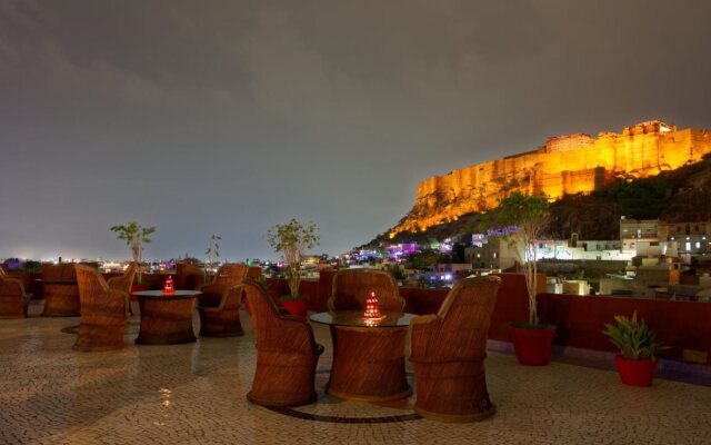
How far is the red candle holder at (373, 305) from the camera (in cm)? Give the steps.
Opposite edges: (370, 291), (377, 319)
True span: about 24.9 cm
Span in pixels = sqrt((377 - 370)^2 + (319 - 291)^2) = 29 px
Focal length: about 510 px
Distance from the camera = focal length * true span / span in pixels = 510 * 24.9 / 29 = 437.9 cm
